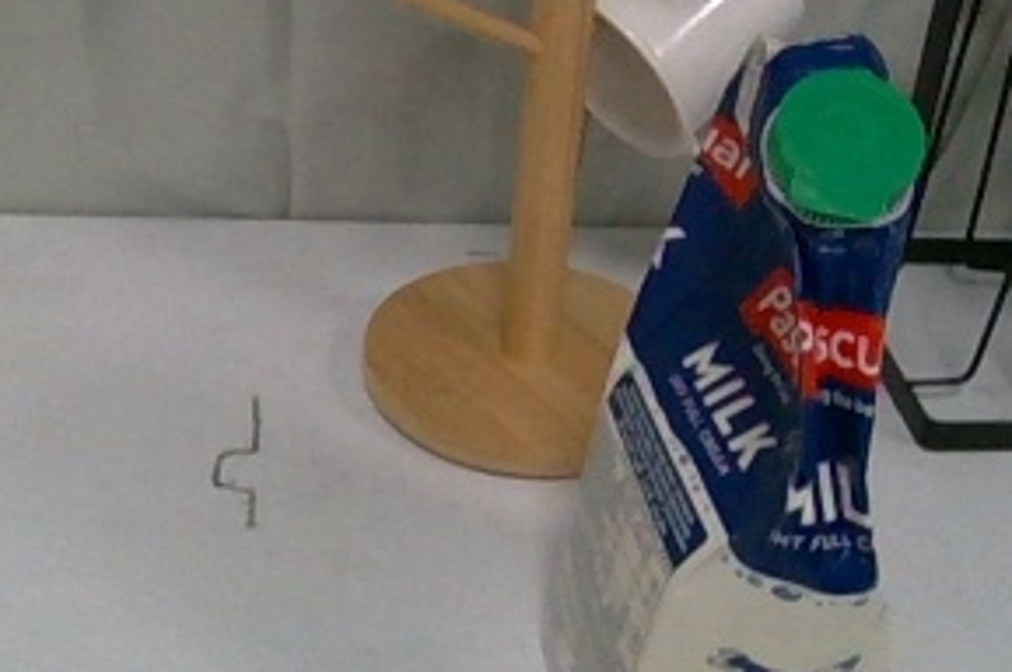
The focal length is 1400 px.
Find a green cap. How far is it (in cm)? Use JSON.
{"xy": [849, 145], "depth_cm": 28.1}
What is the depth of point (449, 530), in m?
0.475
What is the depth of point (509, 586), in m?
0.453
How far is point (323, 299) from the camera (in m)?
0.595
